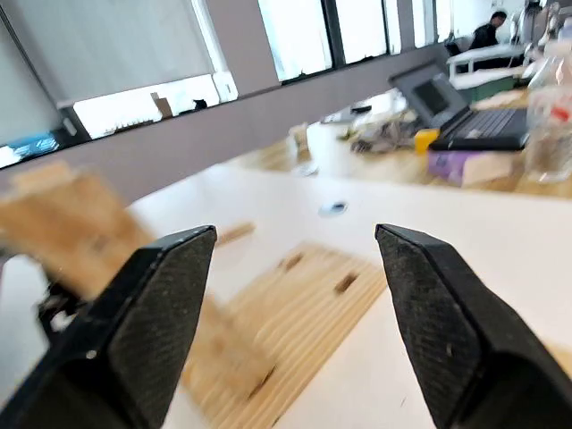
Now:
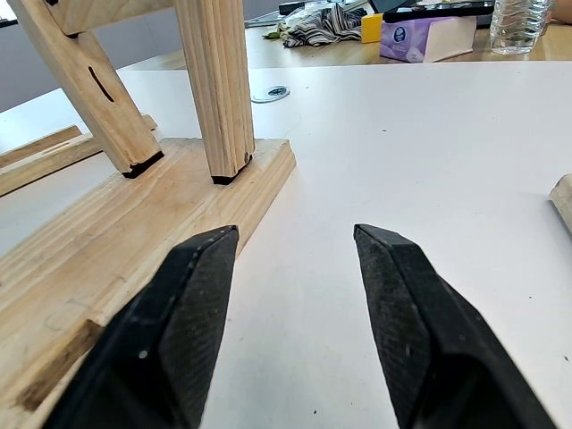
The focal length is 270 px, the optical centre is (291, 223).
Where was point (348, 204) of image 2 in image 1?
[373, 322]
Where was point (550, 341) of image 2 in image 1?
out of view
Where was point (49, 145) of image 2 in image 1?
hidden
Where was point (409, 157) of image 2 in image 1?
hidden
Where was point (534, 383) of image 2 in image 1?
out of view
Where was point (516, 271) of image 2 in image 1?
hidden
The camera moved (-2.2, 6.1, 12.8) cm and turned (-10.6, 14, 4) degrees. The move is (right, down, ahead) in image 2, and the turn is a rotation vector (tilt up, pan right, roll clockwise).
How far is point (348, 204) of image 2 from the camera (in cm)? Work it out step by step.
Match in image 1: (373, 322)
Lens distortion: small
With the camera's turn undone = (373, 322) rotated by (10.6, -14, -4) degrees = (307, 262)
Disparity in y = 262 - 204 = 58 px
Pixels from centre = 262 - 223 = 39 px
Depth = (focal length · move down - pixels from centre · move ahead) / disparity = (270 · 6.1 - 39 · 12.8) / 58 = (1647 - 499.2) / 58 = 1147.8 / 58 = 19.8 cm
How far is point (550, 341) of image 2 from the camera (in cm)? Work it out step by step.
Match in image 1: out of view, so can't triangulate
Estimated depth ≈ 11.1 cm
